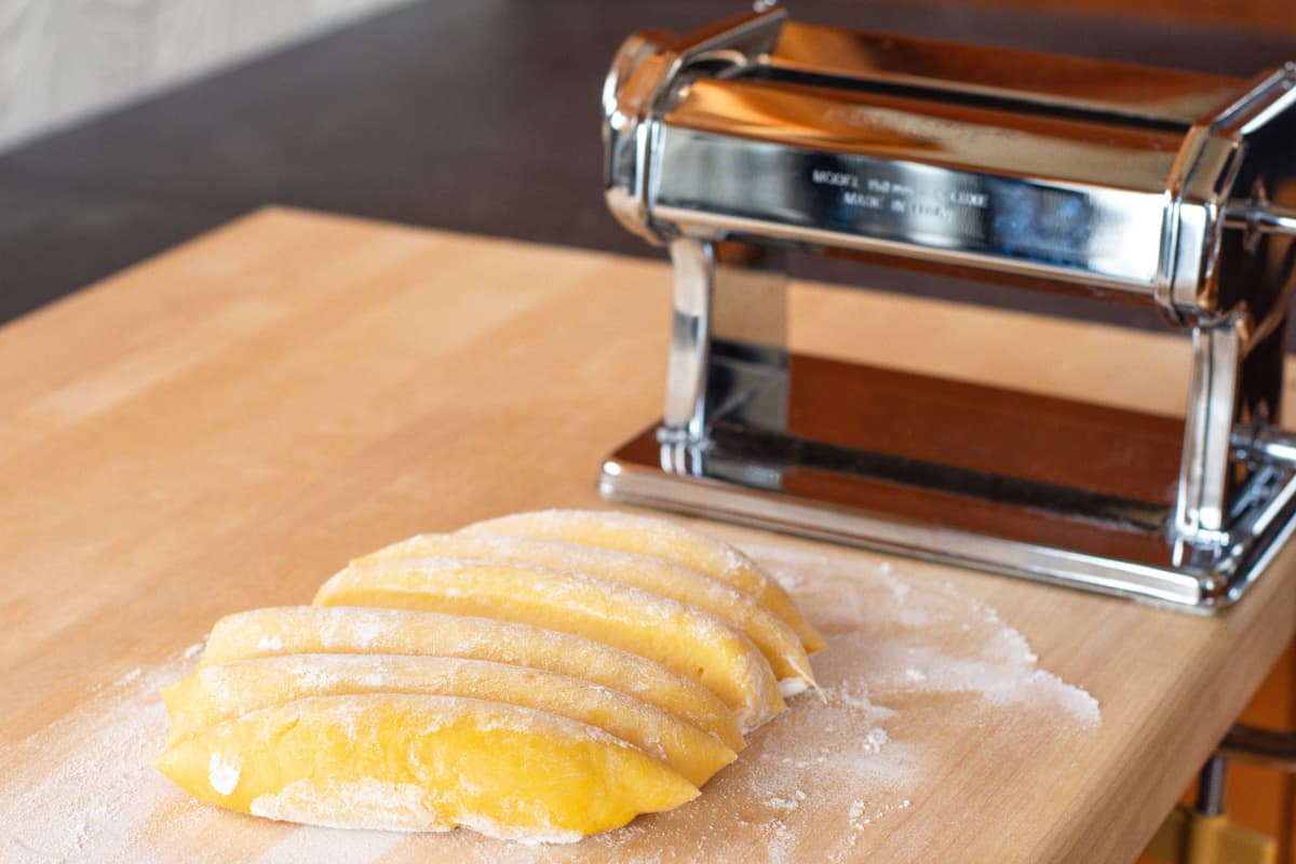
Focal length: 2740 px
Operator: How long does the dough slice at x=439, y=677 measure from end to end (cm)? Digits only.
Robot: 14.2
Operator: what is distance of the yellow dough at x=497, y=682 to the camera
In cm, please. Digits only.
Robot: 68.1
